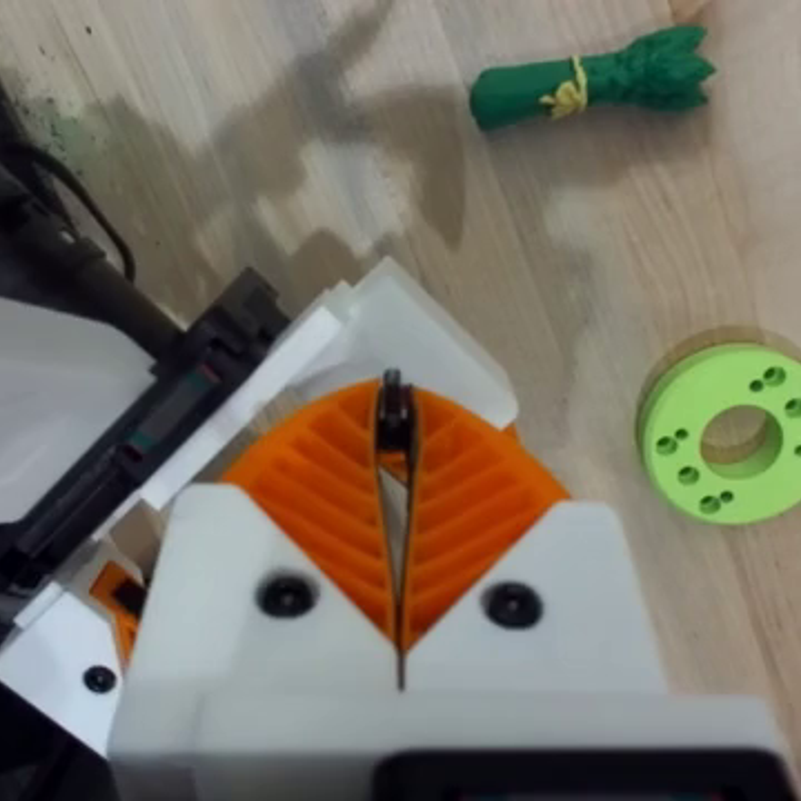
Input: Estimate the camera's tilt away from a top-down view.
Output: 19°
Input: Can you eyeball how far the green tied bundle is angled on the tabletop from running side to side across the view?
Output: 10°
